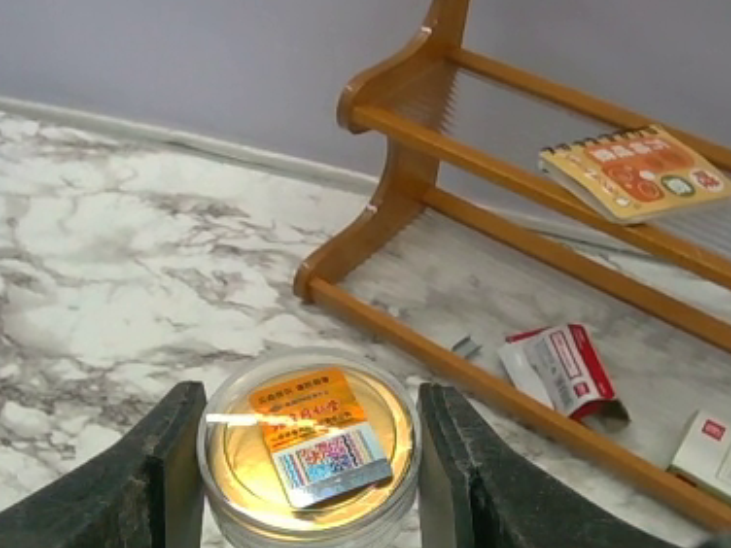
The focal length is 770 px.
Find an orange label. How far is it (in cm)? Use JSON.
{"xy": [298, 409], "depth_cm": 13.9}
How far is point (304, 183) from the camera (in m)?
0.73
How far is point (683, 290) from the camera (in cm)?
66.1
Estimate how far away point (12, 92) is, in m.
0.82
